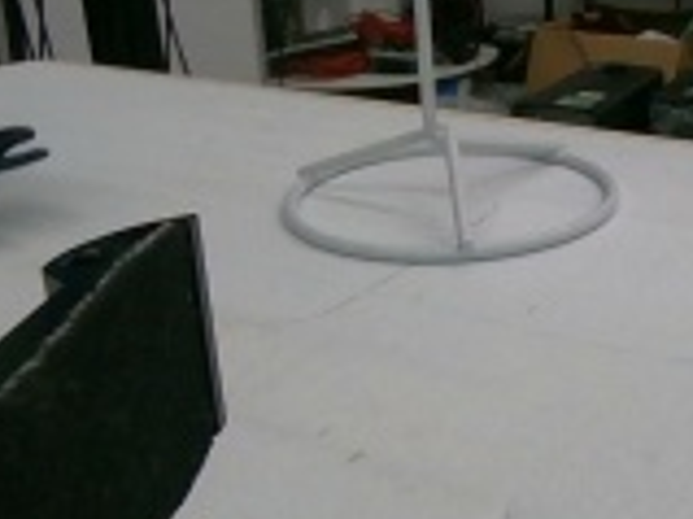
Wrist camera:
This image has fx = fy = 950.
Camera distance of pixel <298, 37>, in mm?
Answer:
3244
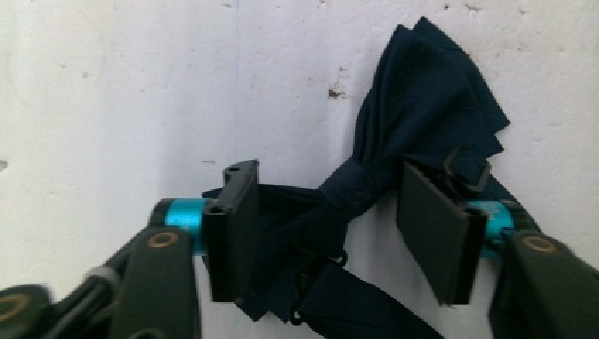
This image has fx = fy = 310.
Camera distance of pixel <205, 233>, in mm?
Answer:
68
